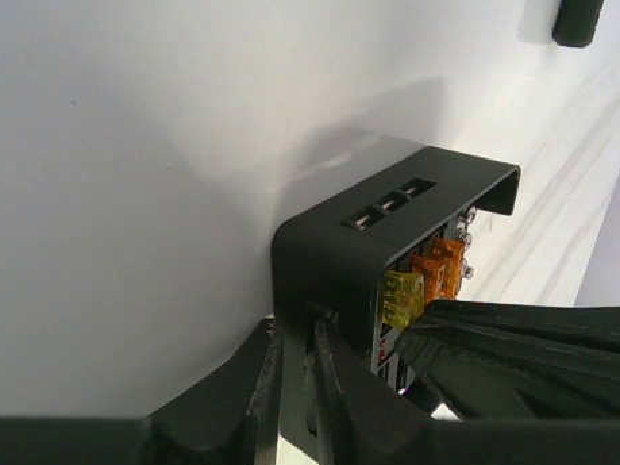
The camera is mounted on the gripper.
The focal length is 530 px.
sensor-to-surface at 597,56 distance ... 0.336m.
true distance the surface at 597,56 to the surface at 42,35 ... 0.345m.
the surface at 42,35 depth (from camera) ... 0.082m.
